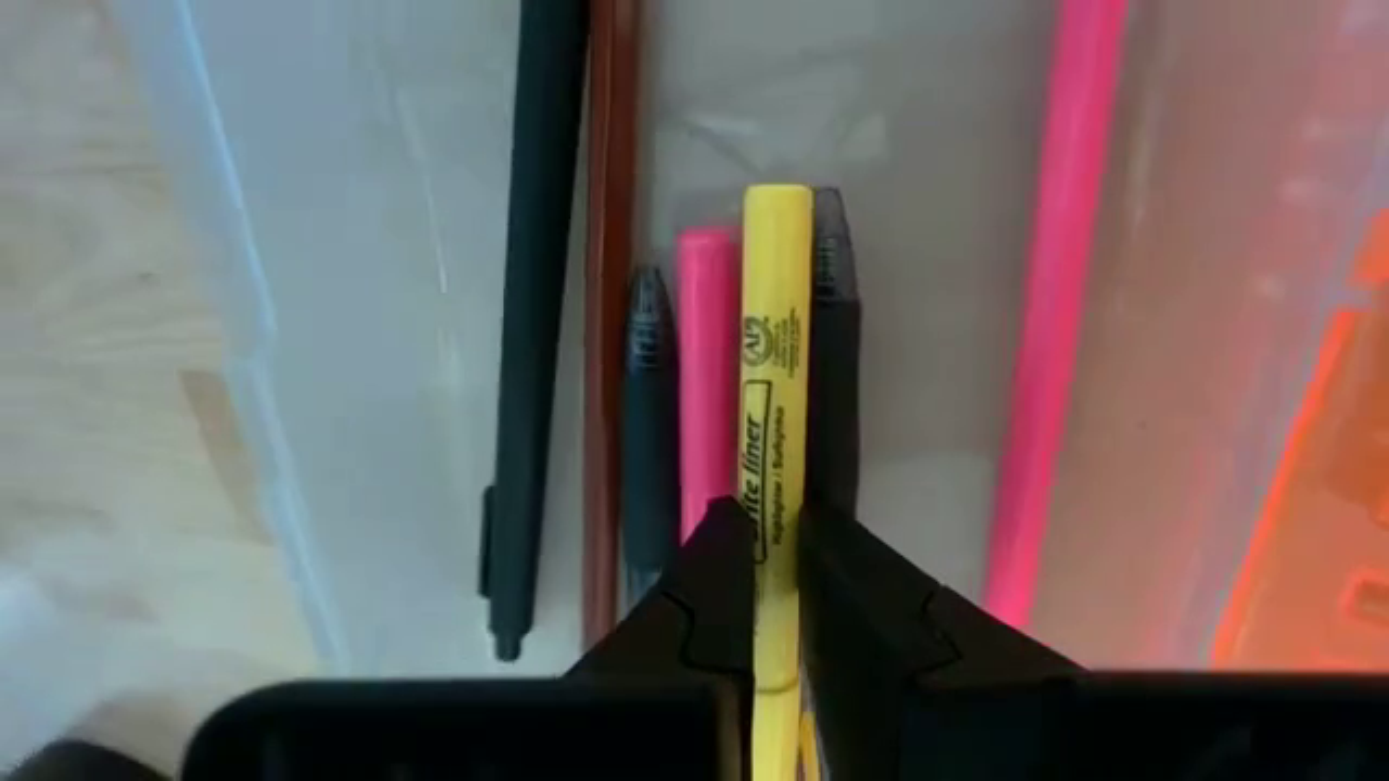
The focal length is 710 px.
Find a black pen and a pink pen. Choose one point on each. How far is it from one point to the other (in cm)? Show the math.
Black pen: at (654, 372), depth ≈ 12.3 cm
Pink pen: at (706, 248), depth ≈ 11.0 cm
Gap in the image plane ≈ 2.1 cm
Depth gap = 12.3 - 11.0 = 1.3 cm
Straight-line distance = √(gap in the image plane² + depth gap²) = √(2.1² + 1.3²) = 2.5 cm
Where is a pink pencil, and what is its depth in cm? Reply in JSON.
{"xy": [1014, 541], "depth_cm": 11.5}
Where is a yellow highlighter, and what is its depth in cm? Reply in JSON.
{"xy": [778, 202], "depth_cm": 10.0}
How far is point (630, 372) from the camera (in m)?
0.12
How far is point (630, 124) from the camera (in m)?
0.11
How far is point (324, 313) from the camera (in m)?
0.14
